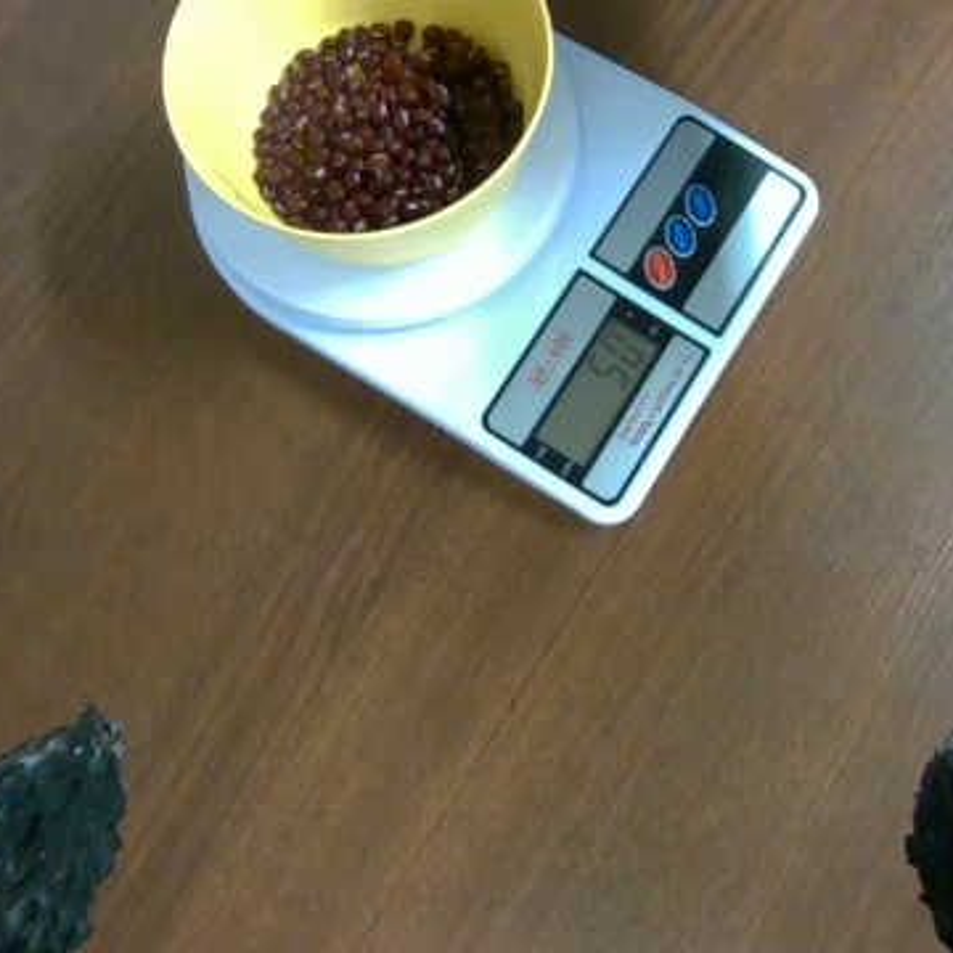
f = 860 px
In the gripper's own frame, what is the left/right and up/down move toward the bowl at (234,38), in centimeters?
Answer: 9.8 cm left, then 7.9 cm up
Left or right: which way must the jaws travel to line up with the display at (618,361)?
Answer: right
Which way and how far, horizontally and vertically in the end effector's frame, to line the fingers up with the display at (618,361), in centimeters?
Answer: 3.0 cm right, then 2.5 cm down
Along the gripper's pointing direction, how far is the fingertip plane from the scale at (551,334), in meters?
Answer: 0.225 m
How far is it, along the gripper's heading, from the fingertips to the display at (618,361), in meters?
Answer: 0.221 m
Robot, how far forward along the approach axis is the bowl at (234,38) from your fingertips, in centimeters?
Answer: 24.5 cm
